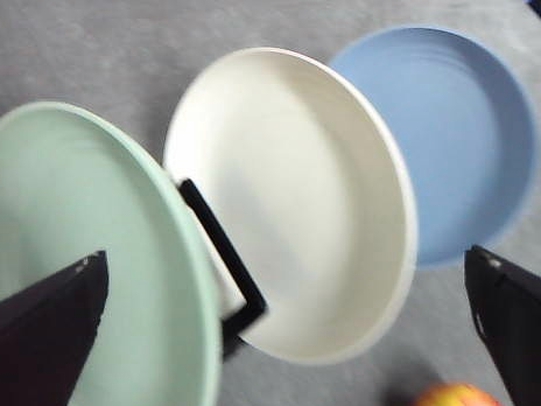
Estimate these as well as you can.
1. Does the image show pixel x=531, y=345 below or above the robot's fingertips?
Below.
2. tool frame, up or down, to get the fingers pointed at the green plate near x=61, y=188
Down.
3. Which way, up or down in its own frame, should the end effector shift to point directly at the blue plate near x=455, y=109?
Down.
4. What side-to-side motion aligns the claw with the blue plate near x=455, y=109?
137 millimetres to the right.
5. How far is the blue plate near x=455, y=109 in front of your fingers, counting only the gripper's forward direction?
309 millimetres.
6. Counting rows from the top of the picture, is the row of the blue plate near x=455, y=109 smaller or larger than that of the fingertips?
Smaller.
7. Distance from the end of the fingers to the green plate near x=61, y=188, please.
194 millimetres.
